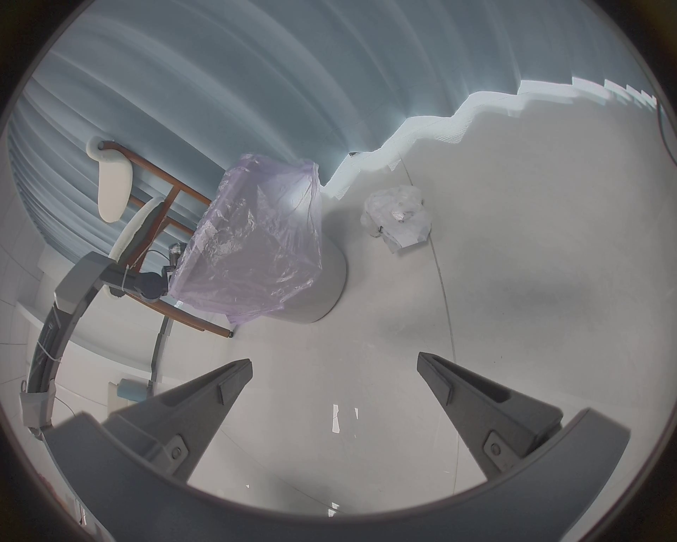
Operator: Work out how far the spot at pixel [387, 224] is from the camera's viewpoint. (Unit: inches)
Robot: Roughly 10.4 inches
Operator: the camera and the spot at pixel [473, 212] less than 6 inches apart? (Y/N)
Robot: N
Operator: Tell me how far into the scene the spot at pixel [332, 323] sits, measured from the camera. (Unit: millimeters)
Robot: Roughly 307 millimeters
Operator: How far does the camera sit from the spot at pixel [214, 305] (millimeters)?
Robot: Roughly 194 millimeters
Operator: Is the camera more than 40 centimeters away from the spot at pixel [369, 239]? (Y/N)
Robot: N
